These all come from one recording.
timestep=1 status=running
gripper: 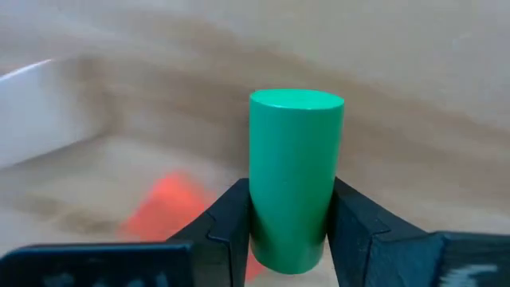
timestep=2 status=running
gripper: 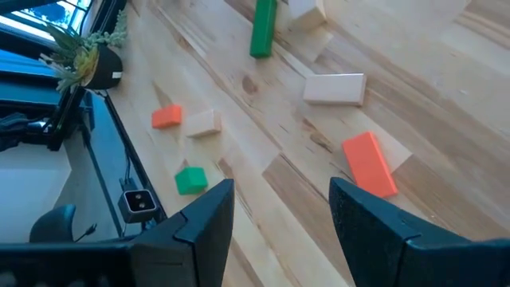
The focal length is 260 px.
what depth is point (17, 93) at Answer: 237.4 centimetres.
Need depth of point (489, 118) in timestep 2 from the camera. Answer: 20.3 centimetres.
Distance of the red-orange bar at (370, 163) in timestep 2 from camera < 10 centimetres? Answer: No.
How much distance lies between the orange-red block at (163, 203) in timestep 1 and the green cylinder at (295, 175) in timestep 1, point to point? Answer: 7.7 centimetres.
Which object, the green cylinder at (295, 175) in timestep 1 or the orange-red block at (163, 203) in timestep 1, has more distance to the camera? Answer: The orange-red block.
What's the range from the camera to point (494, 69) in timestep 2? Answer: 20.4 centimetres.
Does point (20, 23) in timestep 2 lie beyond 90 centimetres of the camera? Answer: No.
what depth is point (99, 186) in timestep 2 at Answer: 255.5 centimetres.
